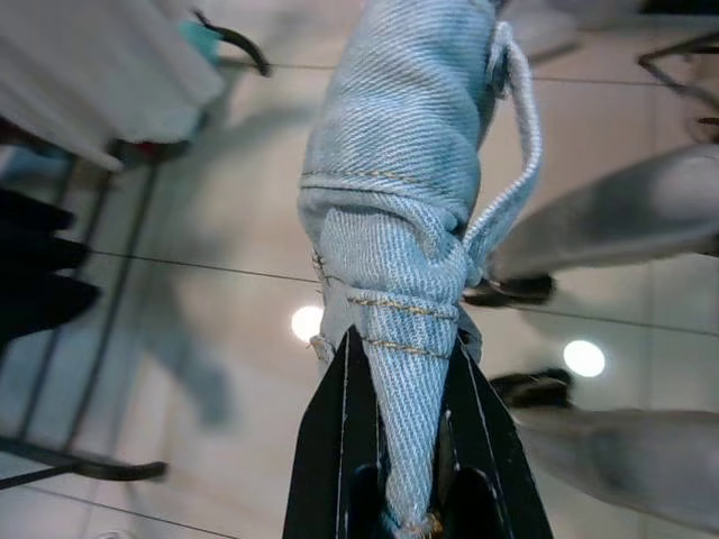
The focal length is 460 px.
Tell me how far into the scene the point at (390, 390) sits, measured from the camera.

0.073 m.

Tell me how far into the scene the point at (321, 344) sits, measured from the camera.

0.110 m.

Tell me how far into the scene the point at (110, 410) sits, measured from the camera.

0.974 m.

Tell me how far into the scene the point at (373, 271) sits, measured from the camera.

0.085 m.

